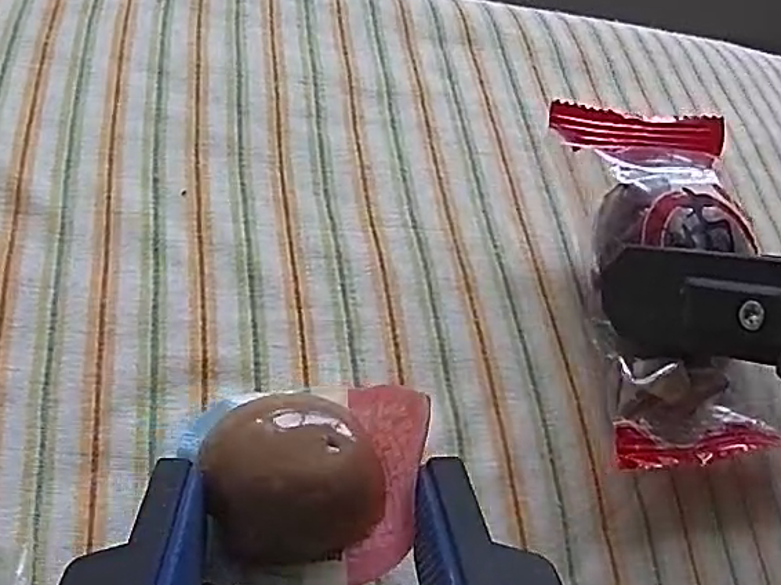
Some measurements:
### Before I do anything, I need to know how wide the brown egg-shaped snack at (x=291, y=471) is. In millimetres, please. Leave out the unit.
24

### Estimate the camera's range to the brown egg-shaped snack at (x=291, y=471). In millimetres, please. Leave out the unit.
111

